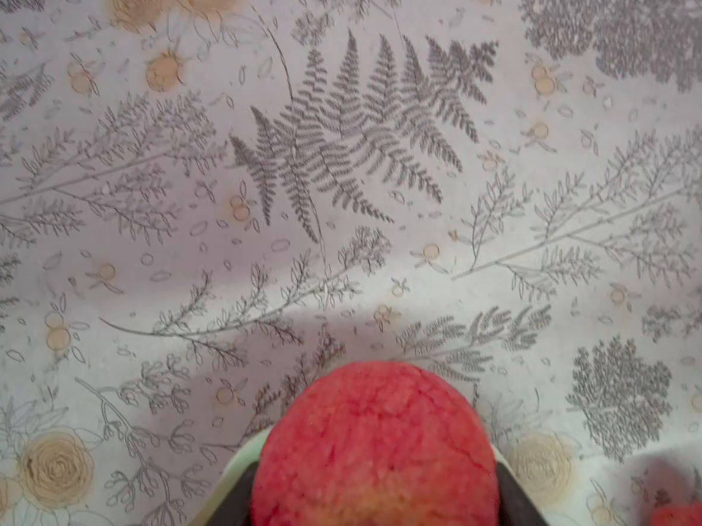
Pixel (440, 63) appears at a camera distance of 21.6 centimeters.
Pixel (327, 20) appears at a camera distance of 22.0 centimeters.
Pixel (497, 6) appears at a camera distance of 21.4 centimeters.
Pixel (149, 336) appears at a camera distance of 22.7 centimeters.
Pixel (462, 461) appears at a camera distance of 7.6 centimeters.
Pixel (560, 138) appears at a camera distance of 21.3 centimeters.
